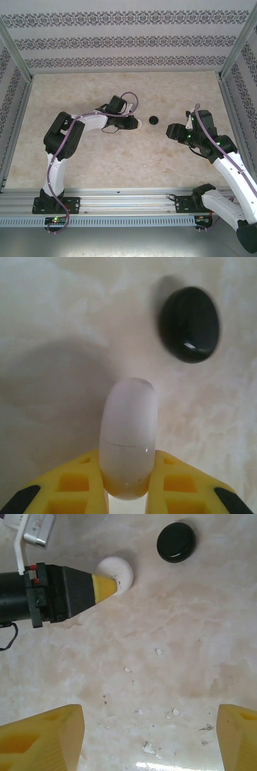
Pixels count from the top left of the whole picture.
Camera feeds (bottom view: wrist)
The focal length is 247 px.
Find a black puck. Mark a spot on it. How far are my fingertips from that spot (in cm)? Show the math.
Where the fingertips would meet: at (150, 716), depth ≈ 9.3 cm
Black puck: at (175, 541), depth ≈ 29.2 cm
Forward = object depth − fingertip depth = 29.2 − 9.3 = 19.9 cm
Right of the fingertips ≈ 3.2 cm
Down from the fingertips ≈ -13.2 cm
Distance = √(forward² + right² + down²) = √(19.9² + 3.2² + (-13.2)²) = 24.1 cm
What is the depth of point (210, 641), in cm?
27.5
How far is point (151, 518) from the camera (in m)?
0.338
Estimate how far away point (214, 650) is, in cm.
27.2
